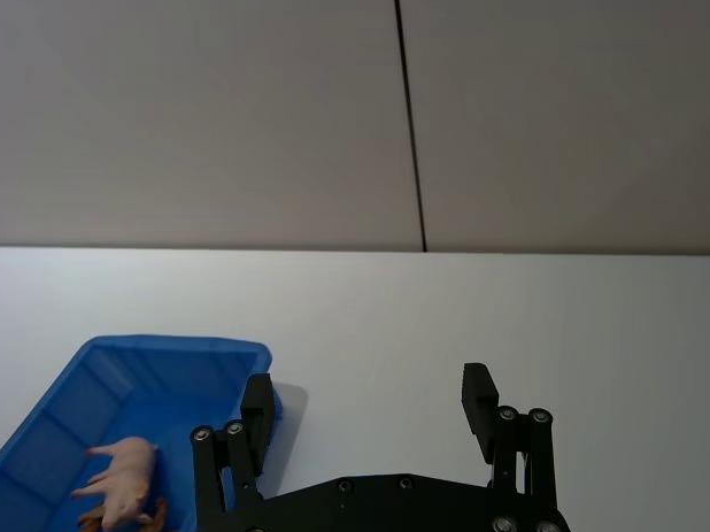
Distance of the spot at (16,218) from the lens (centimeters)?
66.6 cm
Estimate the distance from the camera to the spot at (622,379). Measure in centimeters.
34.8 cm
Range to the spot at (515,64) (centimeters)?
36.5 cm
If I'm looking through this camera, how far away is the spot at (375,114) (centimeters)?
42.3 cm
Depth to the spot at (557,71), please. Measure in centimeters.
36.0 cm
